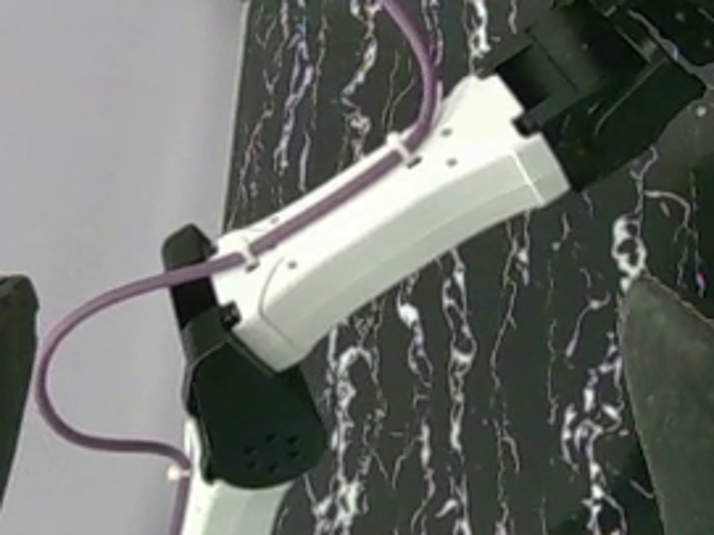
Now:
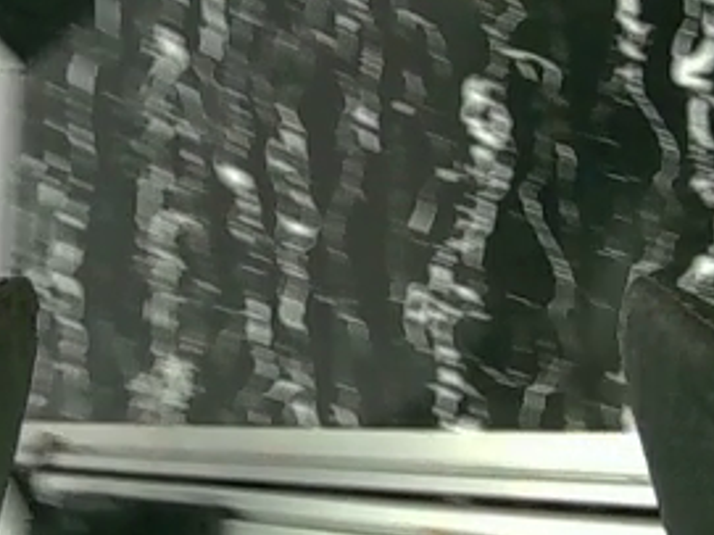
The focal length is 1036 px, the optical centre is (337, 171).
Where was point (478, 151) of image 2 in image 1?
[624, 282]
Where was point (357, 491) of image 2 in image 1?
out of view
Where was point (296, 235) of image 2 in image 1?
[459, 364]
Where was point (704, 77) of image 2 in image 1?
out of view
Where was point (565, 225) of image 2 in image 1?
hidden
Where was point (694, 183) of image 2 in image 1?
out of view
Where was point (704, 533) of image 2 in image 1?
on the gripper
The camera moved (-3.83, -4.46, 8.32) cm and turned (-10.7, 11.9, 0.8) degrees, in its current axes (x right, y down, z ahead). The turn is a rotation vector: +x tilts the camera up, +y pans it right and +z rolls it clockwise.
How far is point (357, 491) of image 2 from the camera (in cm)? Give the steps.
Match in image 1: out of view, so can't triangulate
Estimated depth ≈ 62.6 cm
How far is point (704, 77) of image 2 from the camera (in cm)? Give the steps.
Match in image 1: out of view, so can't triangulate
Estimated depth ≈ 51.2 cm
